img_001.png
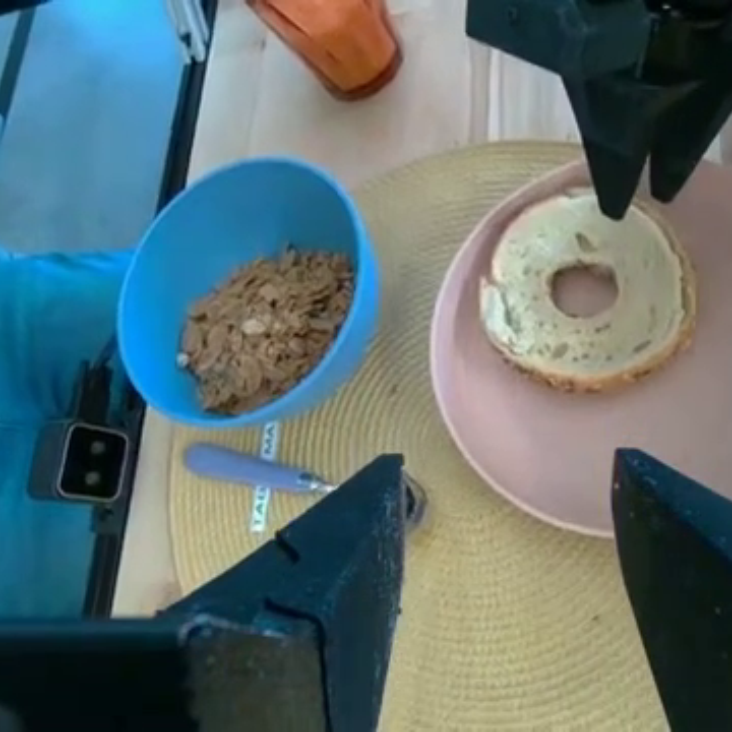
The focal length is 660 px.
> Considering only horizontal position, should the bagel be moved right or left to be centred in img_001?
Left
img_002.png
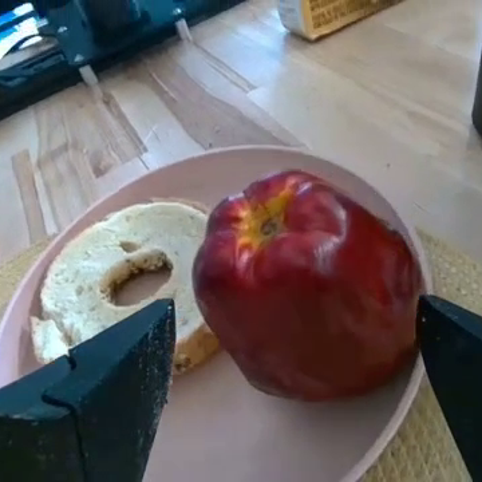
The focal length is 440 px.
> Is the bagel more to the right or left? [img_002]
Left
